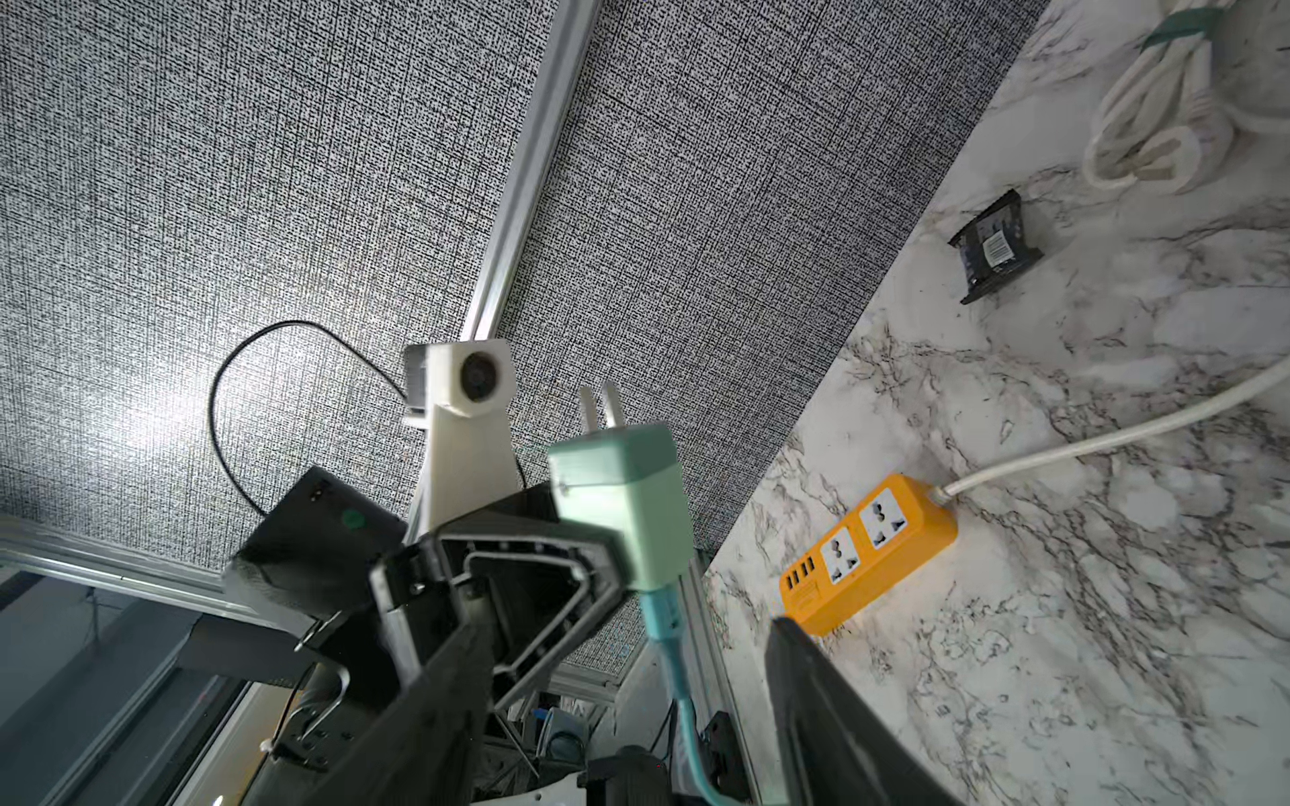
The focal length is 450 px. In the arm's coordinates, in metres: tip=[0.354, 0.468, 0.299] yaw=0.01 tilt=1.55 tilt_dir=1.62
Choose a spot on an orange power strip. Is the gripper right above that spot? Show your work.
Orange power strip: pixel (893, 532)
Spot straight below the gripper: below the image
Offset right in the image ~ -0.059 m
Offset up in the image ~ 0.194 m
Image right, in the arm's axes = (cos(yaw), sin(yaw)) = (cos(0.01), sin(0.01)) = (1.000, 0.010)
Image up, in the arm's axes = (-sin(yaw), cos(yaw)) = (-0.010, 1.000)
Move = offset right * image right + offset up * image up = -0.059 * (1.000, 0.010) + 0.194 * (-0.010, 1.000) = (-0.061, 0.193) m
New position = tip + move = (0.354, 0.468) + (-0.061, 0.193) = (0.293, 0.661) m
Distance to move = sqrt((-0.061)**2 + 0.193**2) = 0.202 m
Lined up (within 0.02 m)? 0.202 >= 0.02, so no
